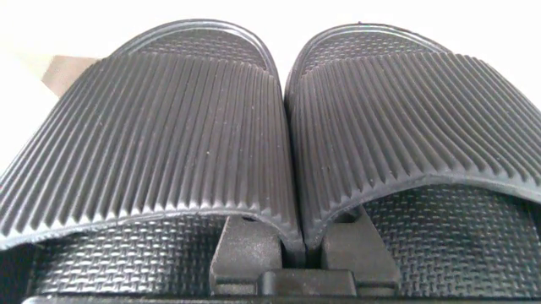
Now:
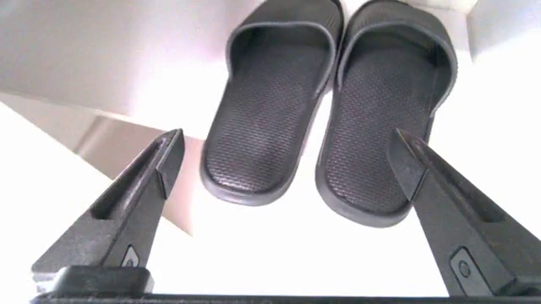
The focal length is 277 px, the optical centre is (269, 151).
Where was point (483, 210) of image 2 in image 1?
on the gripper
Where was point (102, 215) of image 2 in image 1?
on the gripper
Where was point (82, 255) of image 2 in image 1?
on the gripper
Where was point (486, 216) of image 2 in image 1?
on the gripper
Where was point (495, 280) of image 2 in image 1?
on the gripper
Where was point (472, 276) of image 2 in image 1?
on the gripper
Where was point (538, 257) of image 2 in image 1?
on the gripper
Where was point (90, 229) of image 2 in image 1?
on the gripper
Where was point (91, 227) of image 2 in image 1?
on the gripper
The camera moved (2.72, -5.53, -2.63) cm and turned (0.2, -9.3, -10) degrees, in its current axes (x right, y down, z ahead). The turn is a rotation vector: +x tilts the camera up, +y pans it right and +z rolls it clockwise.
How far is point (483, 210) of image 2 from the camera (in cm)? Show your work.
Match in image 1: it moves with the camera, so can't triangulate
Depth by eye ≈ 8.0 cm
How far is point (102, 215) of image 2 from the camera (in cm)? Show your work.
Match in image 1: it moves with the camera, so can't triangulate
Depth by eye ≈ 7.8 cm
